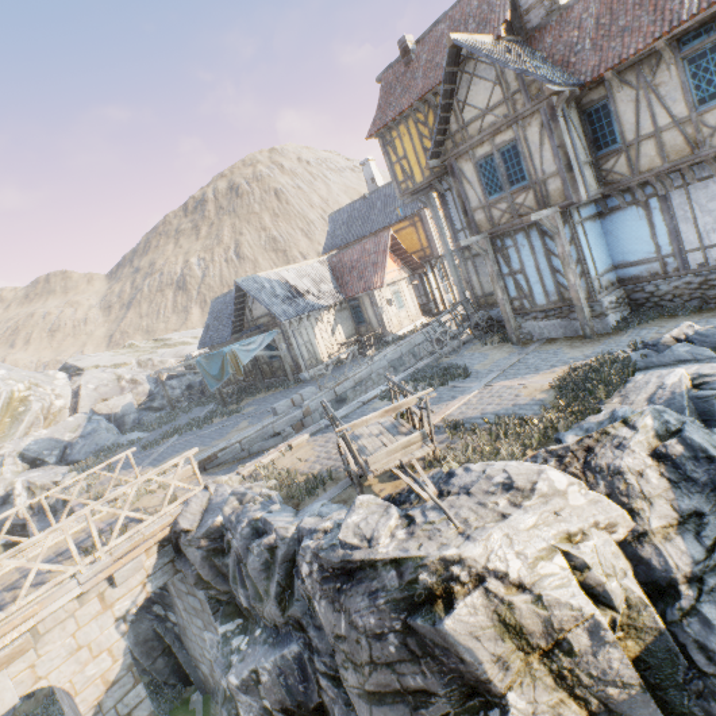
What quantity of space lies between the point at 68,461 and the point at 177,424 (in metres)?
5.60

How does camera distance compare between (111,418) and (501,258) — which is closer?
(501,258)

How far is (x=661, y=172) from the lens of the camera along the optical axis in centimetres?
1160

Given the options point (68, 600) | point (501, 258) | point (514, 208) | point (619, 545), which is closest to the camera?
point (619, 545)

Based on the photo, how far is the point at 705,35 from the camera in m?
9.80

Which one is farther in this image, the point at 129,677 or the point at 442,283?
the point at 442,283

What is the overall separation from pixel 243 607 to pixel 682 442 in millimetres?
9425

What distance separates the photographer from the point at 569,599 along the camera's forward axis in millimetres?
5497

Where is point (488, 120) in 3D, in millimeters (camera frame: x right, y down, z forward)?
(4123, -7561, 13344)

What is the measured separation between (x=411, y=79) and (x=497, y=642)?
19.3m

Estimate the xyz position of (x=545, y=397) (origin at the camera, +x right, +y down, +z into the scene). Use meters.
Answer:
(4.31, 0.87, 10.22)

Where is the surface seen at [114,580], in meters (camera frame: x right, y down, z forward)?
(-5.40, 4.86, 9.75)

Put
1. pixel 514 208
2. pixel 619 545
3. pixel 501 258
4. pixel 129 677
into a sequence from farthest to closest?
pixel 501 258, pixel 514 208, pixel 129 677, pixel 619 545

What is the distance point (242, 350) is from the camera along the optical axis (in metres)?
21.4

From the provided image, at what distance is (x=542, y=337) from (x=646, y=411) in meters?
8.33

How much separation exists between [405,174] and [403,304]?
32.6 feet

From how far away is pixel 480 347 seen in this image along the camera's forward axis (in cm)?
1698

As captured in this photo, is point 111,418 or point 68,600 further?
point 111,418

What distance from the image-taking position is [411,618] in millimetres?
5981

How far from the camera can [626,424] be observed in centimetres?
706

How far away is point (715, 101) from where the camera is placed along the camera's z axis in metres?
10.2

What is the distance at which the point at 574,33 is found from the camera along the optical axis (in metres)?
12.5

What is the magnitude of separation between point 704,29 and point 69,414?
34257 mm
